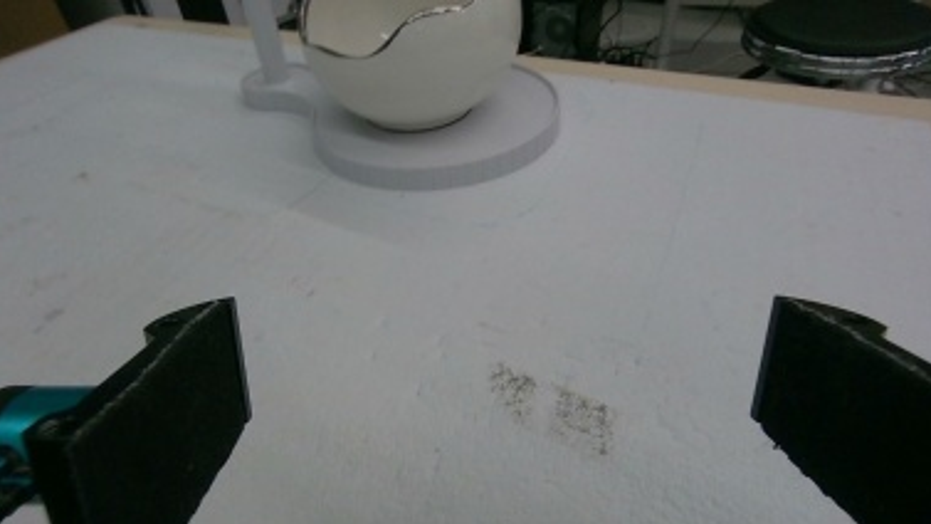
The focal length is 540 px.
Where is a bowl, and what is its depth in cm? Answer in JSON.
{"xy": [411, 58], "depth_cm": 28.0}
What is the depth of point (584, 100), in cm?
38.4
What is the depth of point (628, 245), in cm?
26.6
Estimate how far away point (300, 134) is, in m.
0.375
